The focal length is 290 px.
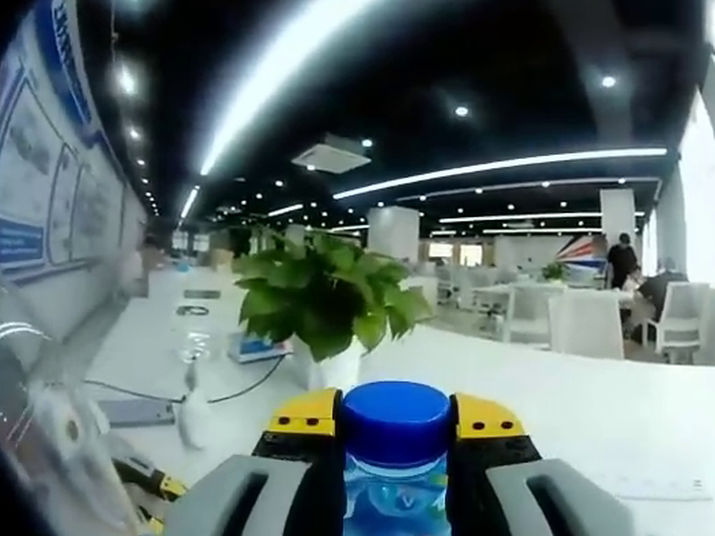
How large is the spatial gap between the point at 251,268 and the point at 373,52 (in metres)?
2.360

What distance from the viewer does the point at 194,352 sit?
0.676m

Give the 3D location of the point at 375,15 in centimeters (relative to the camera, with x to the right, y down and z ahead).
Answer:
(4.7, -188.2, 153.2)

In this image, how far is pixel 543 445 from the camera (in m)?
0.308

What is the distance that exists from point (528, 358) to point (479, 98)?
2.599 m

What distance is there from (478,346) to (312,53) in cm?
255.7

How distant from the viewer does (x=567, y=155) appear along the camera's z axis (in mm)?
2634

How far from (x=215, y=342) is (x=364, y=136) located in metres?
3.176

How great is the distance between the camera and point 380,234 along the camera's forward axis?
5001mm

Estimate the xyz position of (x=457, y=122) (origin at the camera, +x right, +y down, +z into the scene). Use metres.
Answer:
(1.076, -1.617, 2.752)

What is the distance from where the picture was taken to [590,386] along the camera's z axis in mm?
458

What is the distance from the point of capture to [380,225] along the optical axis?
198.03 inches

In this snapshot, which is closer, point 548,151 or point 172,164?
point 548,151

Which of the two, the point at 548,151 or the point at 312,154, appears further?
the point at 312,154

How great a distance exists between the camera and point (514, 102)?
2198 mm

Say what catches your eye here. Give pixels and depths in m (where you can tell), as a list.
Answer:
- blue-capped bottle (395, 497)
- cable (141, 395)
- potted plant (333, 307): 0.470 m

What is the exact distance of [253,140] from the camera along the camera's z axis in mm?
3488

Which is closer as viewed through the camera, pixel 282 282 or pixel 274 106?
pixel 282 282
